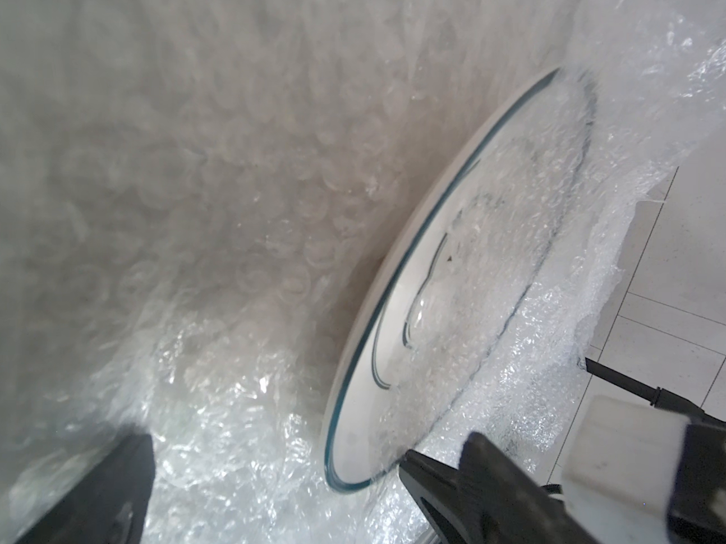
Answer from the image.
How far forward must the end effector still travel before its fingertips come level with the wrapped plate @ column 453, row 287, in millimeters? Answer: 76 mm
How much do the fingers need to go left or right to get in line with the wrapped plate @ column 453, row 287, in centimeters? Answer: 6.3 cm to the right
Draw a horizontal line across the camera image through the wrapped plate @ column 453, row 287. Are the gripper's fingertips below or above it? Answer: below
